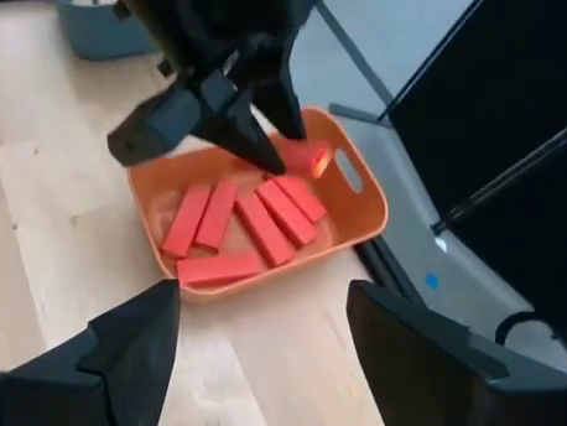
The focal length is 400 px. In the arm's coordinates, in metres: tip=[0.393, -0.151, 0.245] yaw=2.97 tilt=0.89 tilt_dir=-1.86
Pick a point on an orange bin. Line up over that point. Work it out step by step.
Orange bin: at (353, 223)
Spot straight below the gripper: (199, 399)
Offset right in the image ≈ 0.139 m
Offset up in the image ≈ 0.156 m
Image right, in the arm's axes = (cos(yaw), sin(yaw)) = (cos(2.97), sin(2.97)) = (-0.985, 0.171)
Image up, in the arm's axes = (-sin(yaw), cos(yaw)) = (-0.171, -0.985)
Move = offset right * image right + offset up * image up = 0.139 * (-0.985, 0.171) + 0.156 * (-0.171, -0.985) = (-0.164, -0.130) m
Target = tip + move = (0.393, -0.151) + (-0.164, -0.130) = (0.229, -0.281) m
Length of the move = sqrt((-0.164)^2 + (-0.130)^2) = 0.209 m
Lined up before moving (within 0.02 m)? 0.209 >= 0.02, so no
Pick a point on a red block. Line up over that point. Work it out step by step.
Red block: at (180, 239)
Spot straight below the gripper: (199, 399)
Offset right in the image ≈ -0.025 m
Offset up in the image ≈ 0.133 m
Image right, in the arm's axes = (cos(yaw), sin(yaw)) = (cos(2.97), sin(2.97)) = (-0.985, 0.171)
Image up, in the arm's axes = (-sin(yaw), cos(yaw)) = (-0.171, -0.985)
Move = offset right * image right + offset up * image up = -0.025 * (-0.985, 0.171) + 0.133 * (-0.171, -0.985) = (0.002, -0.135) m
Target = tip + move = (0.393, -0.151) + (0.002, -0.135) = (0.395, -0.286) m
Length of the move = sqrt(0.002^2 + (-0.135)^2) = 0.135 m
Lined up before moving (within 0.02 m)? 0.135 >= 0.02, so no
